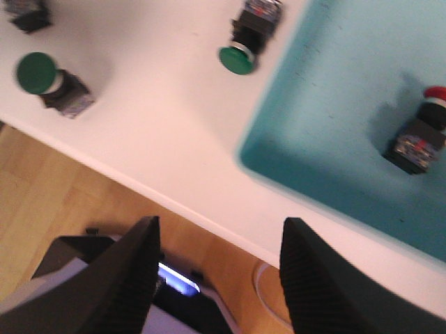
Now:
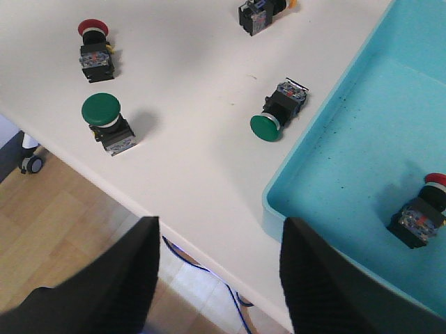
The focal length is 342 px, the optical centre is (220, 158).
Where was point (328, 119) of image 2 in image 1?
[309, 36]
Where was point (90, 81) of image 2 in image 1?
[27, 33]
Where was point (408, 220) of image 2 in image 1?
[405, 146]
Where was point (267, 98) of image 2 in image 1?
[234, 22]
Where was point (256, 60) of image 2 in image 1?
out of view
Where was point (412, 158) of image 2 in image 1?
[409, 68]
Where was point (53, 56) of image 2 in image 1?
out of view
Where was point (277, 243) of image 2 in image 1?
[264, 188]
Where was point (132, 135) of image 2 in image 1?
[86, 93]
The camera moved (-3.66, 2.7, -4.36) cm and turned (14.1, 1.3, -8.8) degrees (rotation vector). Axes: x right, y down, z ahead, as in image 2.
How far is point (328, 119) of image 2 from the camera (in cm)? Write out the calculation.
Same point in image 1: (309, 36)
Lens distortion: small
Corrected for the turn = (309, 36) rotated by (-14.1, -1.3, 8.8) degrees = (307, 138)
Shift in x = 307 - 328 = -21 px
Pixels from centre = 307 - 220 = 87 px
Depth = (focal length * move right - pixels from centre * move ahead) / shift = (342 * (-3.66) - 87 * (-4.36)) / (-21) = (-1251.72 - (-379.32)) / (-21) = -872.4 / (-21) = 41.5 cm
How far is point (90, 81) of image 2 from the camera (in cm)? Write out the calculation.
Same point in image 1: (27, 33)
Lens distortion: small
Corrected for the turn = (27, 33) rotated by (-14.1, -1.3, 8.8) degrees = (44, 94)
Shift in x = 44 - 90 = -46 px
Pixels from centre = 44 - 220 = -176 px
Depth = (focal length * move right - pixels from centre * move ahead) / shift = (342 * (-3.66) - (-176) * (-4.36)) / (-46) = (-1251.72 - 767.36) / (-46) = -2019.08 / (-46) = 43.9 cm
